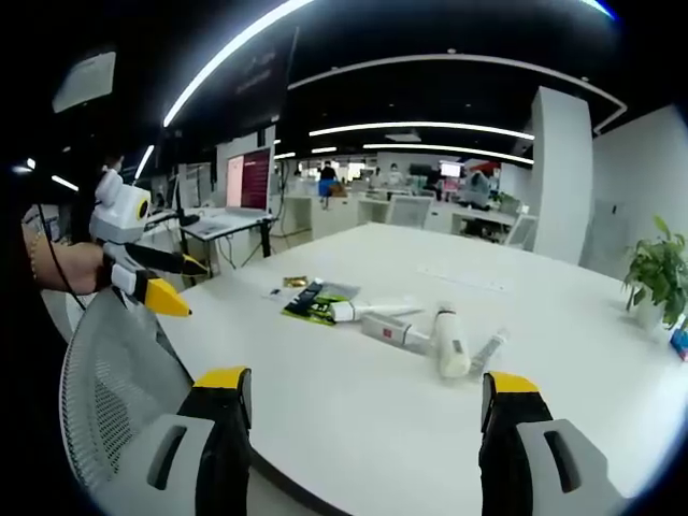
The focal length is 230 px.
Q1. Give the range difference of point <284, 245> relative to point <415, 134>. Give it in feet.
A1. About -5.3ft.

